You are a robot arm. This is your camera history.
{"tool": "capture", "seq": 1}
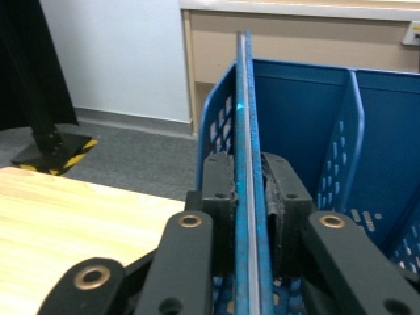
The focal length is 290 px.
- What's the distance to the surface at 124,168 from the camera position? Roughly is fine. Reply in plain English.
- It's roughly 145cm from the lens.
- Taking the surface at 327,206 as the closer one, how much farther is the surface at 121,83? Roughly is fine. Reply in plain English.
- Around 140cm, I think.
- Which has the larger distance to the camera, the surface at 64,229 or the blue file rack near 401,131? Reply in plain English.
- My answer is the surface at 64,229.
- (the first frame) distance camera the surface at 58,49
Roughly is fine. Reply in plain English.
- The depth is 157cm.
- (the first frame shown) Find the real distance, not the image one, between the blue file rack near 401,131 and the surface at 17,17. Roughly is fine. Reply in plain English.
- It's about 148cm.
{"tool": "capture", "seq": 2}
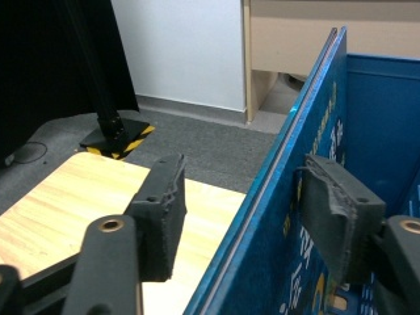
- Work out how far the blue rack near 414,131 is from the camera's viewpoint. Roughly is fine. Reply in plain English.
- Roughly 21cm.
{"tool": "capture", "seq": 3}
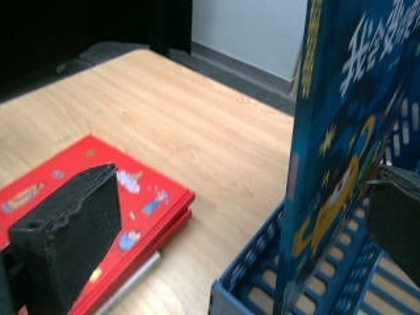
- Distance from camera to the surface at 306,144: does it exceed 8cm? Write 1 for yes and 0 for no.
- 1
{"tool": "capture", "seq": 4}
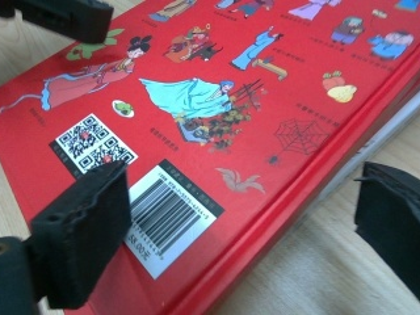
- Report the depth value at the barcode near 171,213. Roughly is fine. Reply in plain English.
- Looks like 9cm.
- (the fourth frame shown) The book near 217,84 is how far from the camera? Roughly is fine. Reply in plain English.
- Roughly 14cm from the viewpoint.
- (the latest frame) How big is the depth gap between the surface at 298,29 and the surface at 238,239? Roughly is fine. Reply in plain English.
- 5cm more distance.
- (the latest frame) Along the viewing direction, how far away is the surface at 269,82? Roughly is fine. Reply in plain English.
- Its depth is about 13cm.
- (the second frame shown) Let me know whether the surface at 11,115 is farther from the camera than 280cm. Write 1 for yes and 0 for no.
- 0
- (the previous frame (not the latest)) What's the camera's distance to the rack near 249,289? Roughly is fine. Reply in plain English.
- Looks like 28cm.
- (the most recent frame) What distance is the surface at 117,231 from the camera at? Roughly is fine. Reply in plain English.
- Roughly 8cm from the viewpoint.
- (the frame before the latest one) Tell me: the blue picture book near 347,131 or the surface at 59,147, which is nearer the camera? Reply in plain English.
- The blue picture book near 347,131.
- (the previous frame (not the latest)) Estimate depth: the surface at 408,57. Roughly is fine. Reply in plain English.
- Close to 22cm.
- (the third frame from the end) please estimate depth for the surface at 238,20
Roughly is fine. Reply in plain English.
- Its depth is about 130cm.
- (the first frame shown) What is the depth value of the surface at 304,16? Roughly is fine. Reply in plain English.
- About 115cm from the camera.
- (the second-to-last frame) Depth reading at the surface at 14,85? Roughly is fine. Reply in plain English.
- 158cm or so.
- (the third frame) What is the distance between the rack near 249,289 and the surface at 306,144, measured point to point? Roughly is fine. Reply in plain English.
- I'd say 20cm.
